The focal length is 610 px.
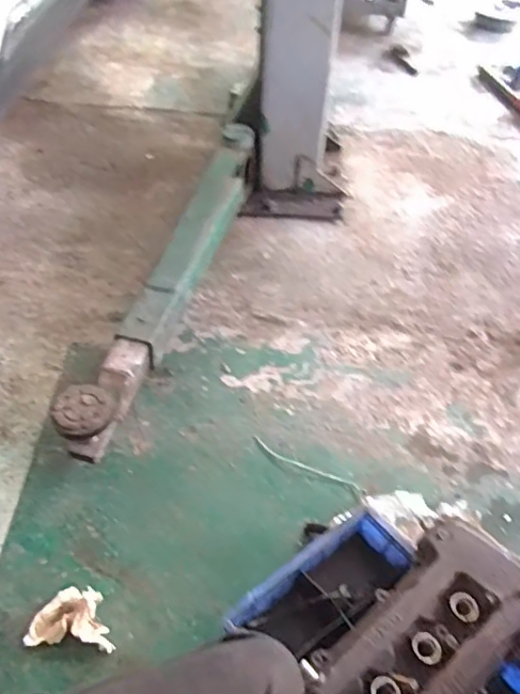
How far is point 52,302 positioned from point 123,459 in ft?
1.642

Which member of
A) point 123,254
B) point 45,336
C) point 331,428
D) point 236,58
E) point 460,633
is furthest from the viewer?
point 236,58

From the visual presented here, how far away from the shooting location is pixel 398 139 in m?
2.202

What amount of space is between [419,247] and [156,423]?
94.4cm

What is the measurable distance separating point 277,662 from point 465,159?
2.037 m

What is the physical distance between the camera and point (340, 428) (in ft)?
4.199

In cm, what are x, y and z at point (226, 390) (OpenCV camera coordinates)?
(-7.5, 10.0, 133.7)

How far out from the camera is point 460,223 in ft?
6.100

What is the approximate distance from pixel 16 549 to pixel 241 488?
16.89 inches

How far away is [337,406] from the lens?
1.319 meters

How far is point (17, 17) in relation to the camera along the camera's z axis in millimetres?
1512

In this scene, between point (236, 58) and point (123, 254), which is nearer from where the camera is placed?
point (123, 254)

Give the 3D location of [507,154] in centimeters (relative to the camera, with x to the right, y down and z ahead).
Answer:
(85.9, -65.9, 226.7)

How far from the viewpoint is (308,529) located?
110.8 cm

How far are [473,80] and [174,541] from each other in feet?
7.669

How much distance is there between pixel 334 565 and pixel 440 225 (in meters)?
1.121

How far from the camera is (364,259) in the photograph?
5.526ft

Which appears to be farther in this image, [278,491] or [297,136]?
[297,136]

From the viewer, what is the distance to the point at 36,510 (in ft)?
3.636

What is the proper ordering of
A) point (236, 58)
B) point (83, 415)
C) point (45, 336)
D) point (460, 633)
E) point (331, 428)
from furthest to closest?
point (236, 58) > point (45, 336) > point (331, 428) > point (83, 415) > point (460, 633)

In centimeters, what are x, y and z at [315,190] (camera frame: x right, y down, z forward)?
(15.7, -44.5, 184.9)

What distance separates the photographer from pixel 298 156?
70.44 inches

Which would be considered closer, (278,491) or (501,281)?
(278,491)
